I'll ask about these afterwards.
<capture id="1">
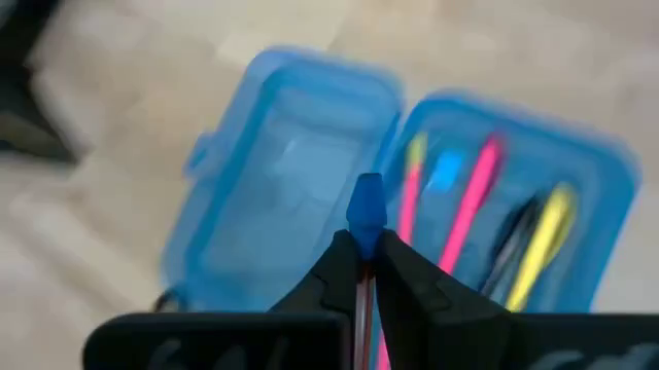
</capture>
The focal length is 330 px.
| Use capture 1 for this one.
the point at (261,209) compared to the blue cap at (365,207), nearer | blue cap at (365,207) |
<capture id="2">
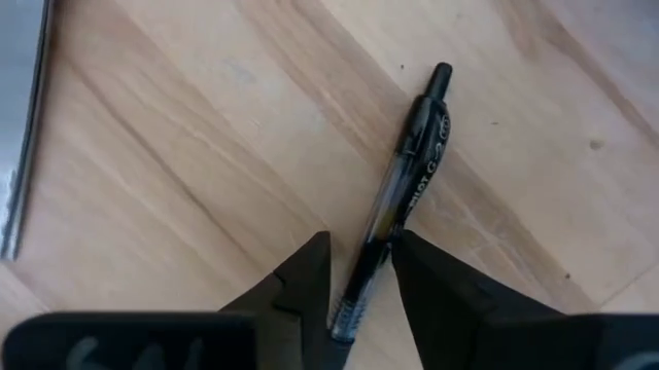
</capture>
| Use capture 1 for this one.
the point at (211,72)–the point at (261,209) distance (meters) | 0.146 |
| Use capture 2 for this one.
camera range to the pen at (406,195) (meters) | 0.102 |
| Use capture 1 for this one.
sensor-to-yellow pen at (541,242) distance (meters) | 0.217 |
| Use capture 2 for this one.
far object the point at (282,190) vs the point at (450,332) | point at (282,190) |
